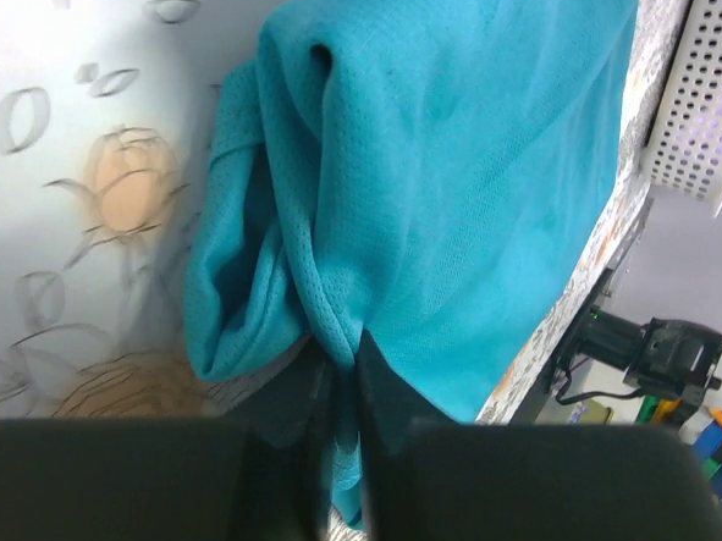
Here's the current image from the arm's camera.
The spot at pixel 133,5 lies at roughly 0.075 m from the camera.
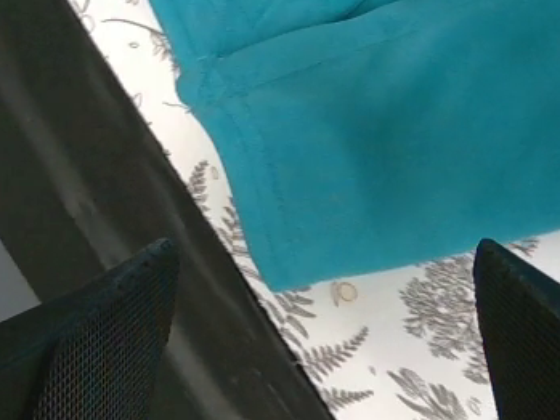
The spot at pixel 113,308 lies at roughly 0.109 m from the camera.
